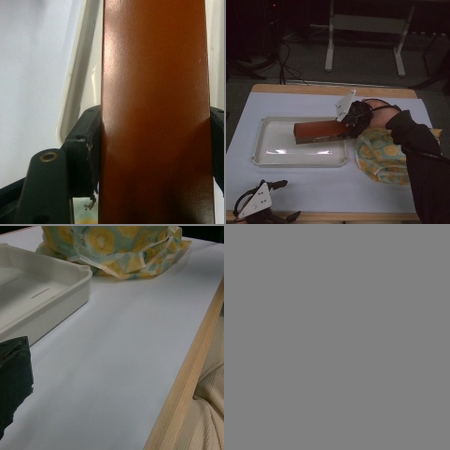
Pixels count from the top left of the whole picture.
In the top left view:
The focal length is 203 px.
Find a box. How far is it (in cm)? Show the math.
Pixel: (153, 70)
Opposite edges: (102, 112), (209, 112)
Size in pixels = 209 - 102 = 107 px
Real size: about 4.2 cm
Depth = focal length * real size / size in pixels = 203 * 4.2 / 107 = 8.0 cm
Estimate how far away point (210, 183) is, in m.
0.076
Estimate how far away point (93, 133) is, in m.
0.073
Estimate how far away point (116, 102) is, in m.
0.079
